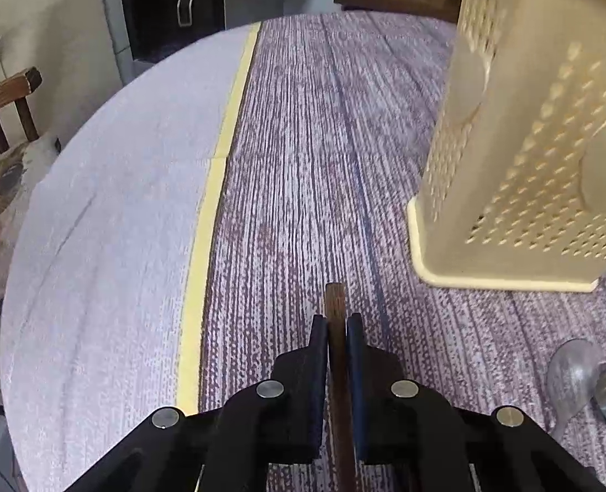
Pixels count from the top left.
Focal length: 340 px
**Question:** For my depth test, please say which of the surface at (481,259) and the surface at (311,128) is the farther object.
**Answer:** Measured from the camera, the farther of the surface at (481,259) and the surface at (311,128) is the surface at (311,128).

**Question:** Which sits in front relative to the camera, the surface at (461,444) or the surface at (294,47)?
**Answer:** The nearer to the camera, of the surface at (461,444) and the surface at (294,47), is the surface at (461,444).

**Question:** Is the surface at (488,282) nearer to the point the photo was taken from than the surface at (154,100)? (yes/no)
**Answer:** yes

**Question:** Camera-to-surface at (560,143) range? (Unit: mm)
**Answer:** The estimated depth of the surface at (560,143) from the camera is 83 mm.

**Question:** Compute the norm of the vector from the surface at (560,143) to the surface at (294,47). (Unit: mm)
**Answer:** The real-world distance between the surface at (560,143) and the surface at (294,47) is approximately 331 mm.

